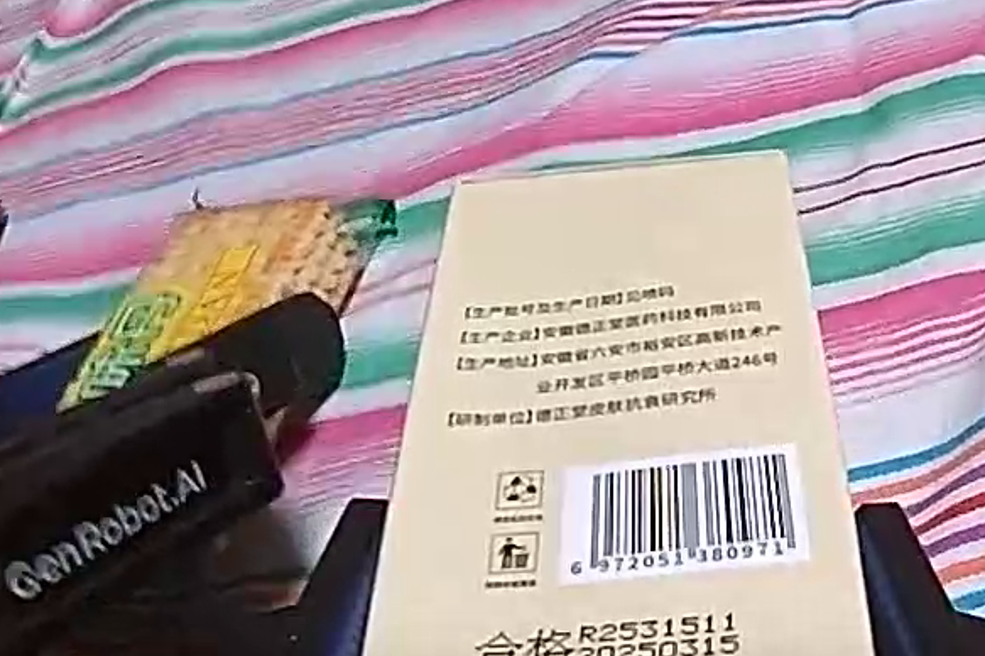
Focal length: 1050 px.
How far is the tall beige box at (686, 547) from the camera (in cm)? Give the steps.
Actual size: about 4.8 cm
Edges: (379, 566), (853, 538)
Size in the image = sqrt((853 - 379)^2 + (566 - 538)^2) = 475 px
Depth = focal length * actual size / size in the image = 1050 * 4.8 / 475 = 10.6 cm
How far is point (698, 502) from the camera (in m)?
0.104
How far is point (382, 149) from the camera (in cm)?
27.8
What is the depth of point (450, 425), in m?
0.116
